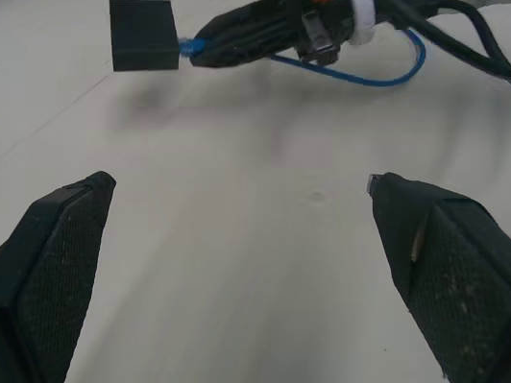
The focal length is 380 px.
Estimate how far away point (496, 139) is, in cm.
26.6
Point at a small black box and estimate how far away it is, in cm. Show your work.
Position in the image: (144, 36)
Edges: (112, 35), (176, 33)
Size in pixels = √((176 - 112)² + (35 - 33)²) = 64 px
Actual size ≈ 4.2 cm
Distance = focal length × actual size / size in pixels = 380 × 4.2 / 64 = 24.9 cm
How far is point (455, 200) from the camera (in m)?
0.074
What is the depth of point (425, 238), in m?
0.075
